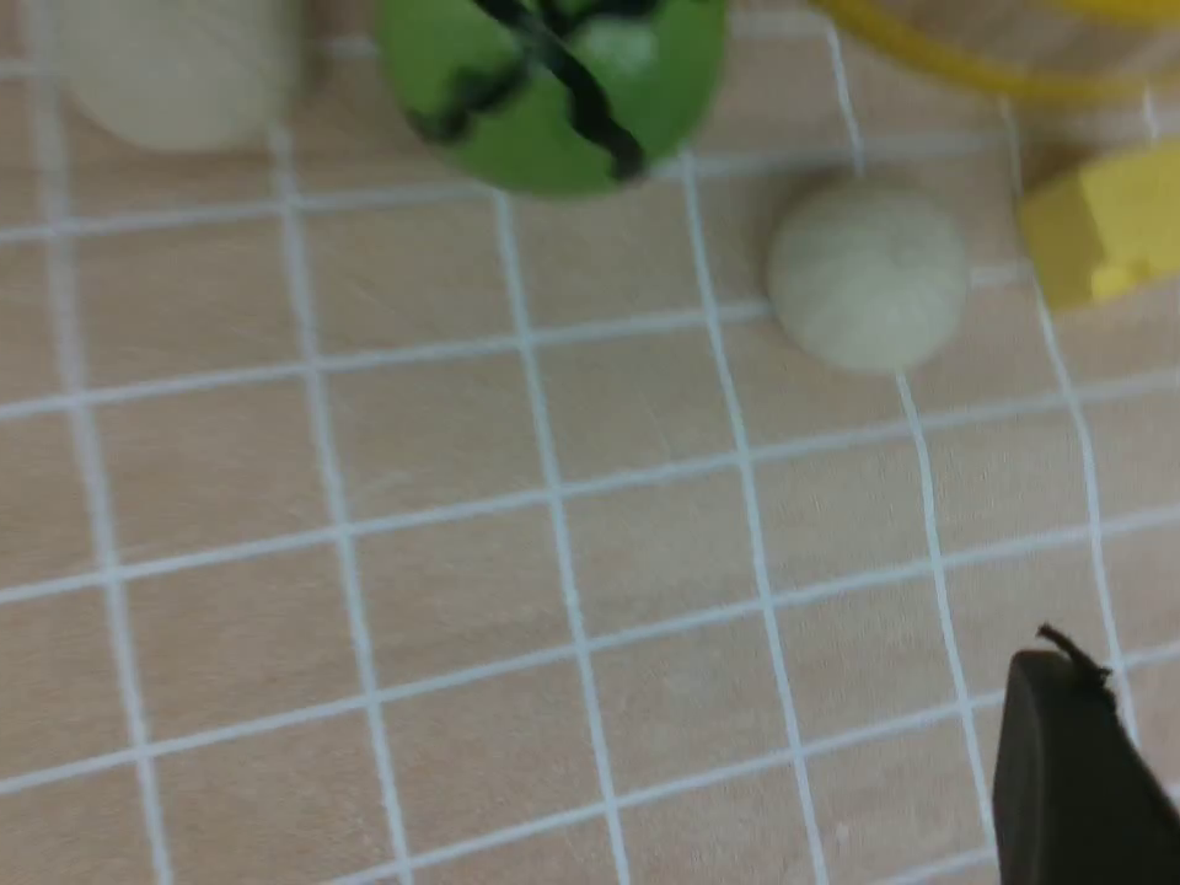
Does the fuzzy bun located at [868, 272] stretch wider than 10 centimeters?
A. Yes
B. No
B
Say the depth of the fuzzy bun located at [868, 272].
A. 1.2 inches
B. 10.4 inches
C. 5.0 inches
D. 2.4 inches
B
